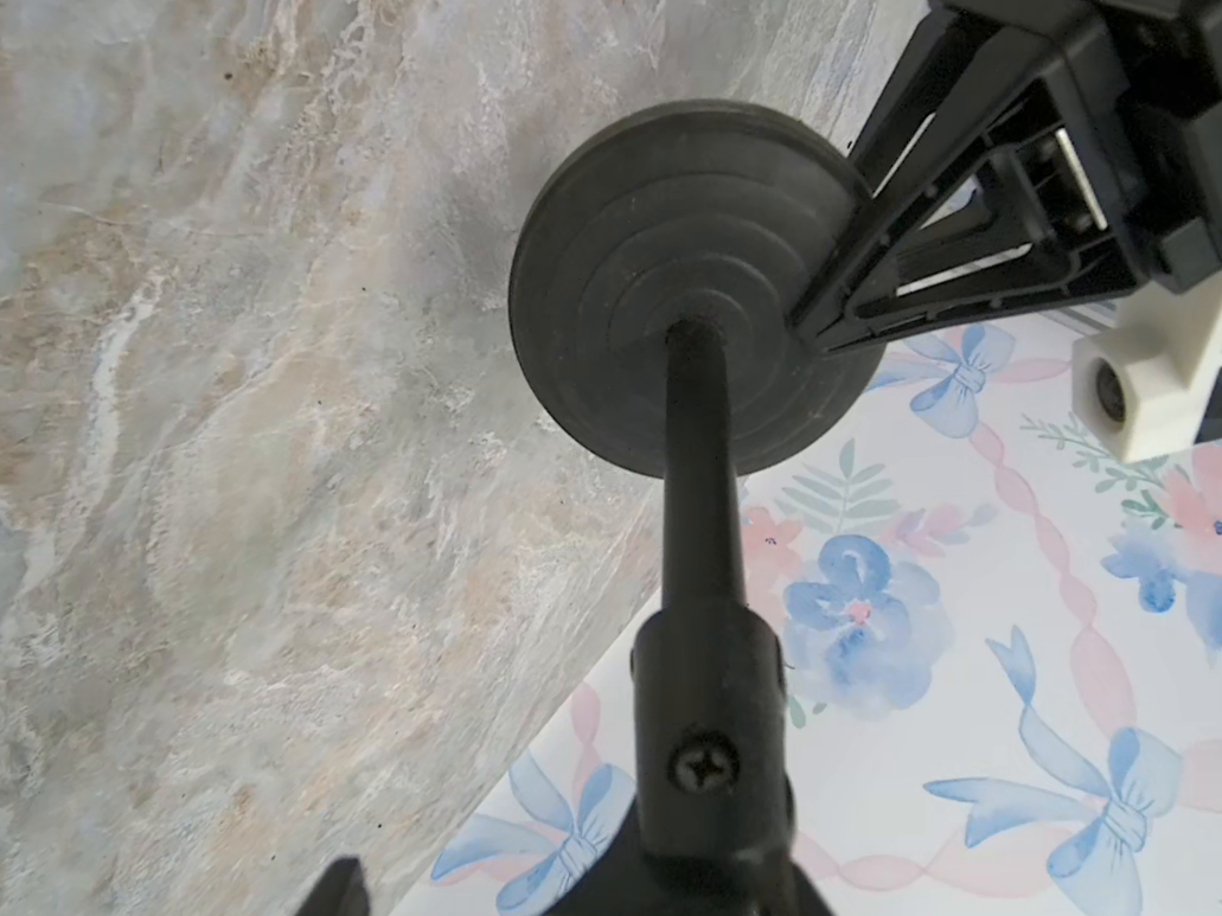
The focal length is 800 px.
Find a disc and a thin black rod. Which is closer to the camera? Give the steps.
Disc: at (692, 212), depth ≈ 21.2 cm
Thin black rod: at (701, 473), depth ≈ 17.2 cm
Depths: 17.2 < 21.2
Answer: thin black rod
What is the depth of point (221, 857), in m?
0.380
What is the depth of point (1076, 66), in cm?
16.8
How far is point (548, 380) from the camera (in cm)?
24.3
